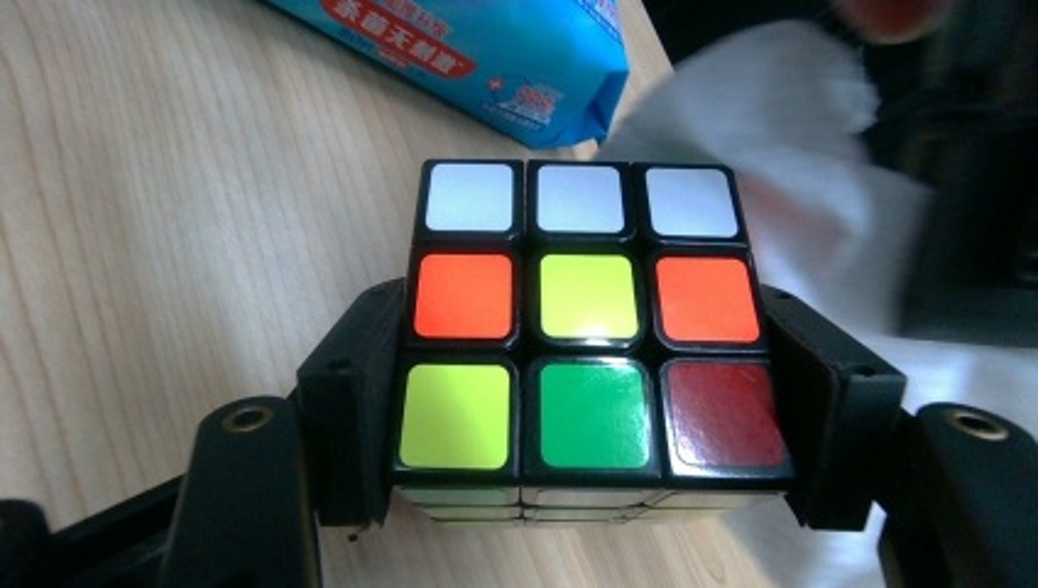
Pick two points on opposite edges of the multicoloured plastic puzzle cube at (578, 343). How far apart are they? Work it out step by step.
True span ~ 4.8 cm
Edge pixels: (402, 343), (765, 343)
Span in pixels = 765 - 402 = 363 px
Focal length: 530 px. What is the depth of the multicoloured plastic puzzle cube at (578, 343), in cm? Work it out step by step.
Distance from the camera = focal length * true span / span in pixels = 530 * 4.8 / 363 = 7.0 cm
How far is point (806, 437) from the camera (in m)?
0.064
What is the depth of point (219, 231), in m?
0.142
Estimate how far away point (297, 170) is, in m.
0.166
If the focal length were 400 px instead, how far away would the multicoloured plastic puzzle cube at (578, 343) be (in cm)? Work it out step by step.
Distance from the camera = focal length * true span / span in pixels = 400 * 4.8 / 363 = 5.3 cm
